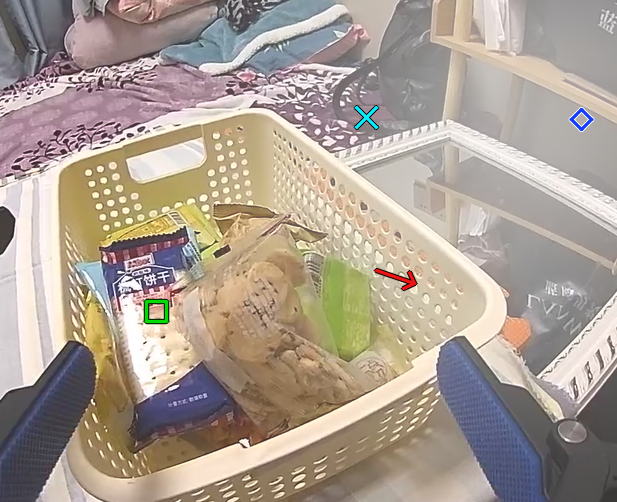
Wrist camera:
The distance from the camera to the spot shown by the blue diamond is 69 centimetres.
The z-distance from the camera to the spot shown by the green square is 21 centimetres.
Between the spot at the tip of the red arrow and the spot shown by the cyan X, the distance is 67 centimetres.
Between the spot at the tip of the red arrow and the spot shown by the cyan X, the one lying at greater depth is the spot shown by the cyan X.
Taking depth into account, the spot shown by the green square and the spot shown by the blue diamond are 83 centimetres apart.
